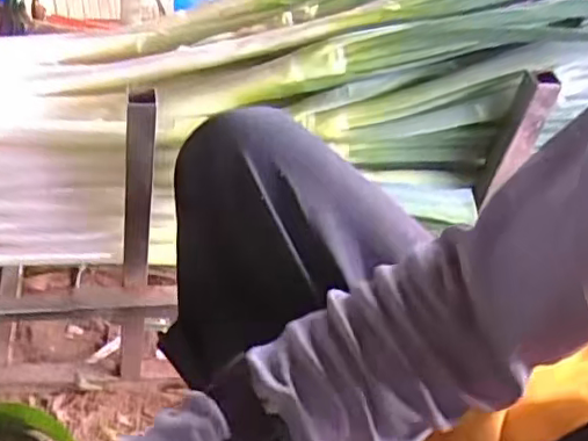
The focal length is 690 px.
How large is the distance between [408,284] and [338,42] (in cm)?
31.8

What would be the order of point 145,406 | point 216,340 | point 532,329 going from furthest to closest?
1. point 145,406
2. point 216,340
3. point 532,329

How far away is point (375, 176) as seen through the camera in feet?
2.282

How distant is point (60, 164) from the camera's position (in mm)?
632

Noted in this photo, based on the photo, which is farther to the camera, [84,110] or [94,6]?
[94,6]

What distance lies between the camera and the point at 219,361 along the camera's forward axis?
2.055 feet

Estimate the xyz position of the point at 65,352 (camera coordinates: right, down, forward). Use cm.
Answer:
(-30.9, 17.8, 91.3)

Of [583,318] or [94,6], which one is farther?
[94,6]

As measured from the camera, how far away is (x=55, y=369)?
83.3 cm

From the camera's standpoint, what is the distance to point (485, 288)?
35.9cm

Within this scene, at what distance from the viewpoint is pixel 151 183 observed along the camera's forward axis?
2.194 feet

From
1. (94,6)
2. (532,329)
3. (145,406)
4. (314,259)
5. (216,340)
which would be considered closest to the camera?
(532,329)

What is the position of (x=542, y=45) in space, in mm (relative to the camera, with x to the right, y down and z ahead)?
(222, -157, 628)

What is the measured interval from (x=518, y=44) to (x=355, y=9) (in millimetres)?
156

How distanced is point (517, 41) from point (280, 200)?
301 mm

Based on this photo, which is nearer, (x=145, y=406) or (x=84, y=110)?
(x=84, y=110)

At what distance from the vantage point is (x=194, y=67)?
672mm

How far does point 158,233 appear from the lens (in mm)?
723

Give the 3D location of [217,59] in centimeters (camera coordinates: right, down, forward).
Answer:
(-7.6, -15.9, 66.8)

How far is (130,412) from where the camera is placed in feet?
2.847

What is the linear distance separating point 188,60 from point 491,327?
1.392 ft

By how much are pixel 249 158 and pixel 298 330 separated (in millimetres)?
151

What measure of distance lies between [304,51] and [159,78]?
15.0 cm
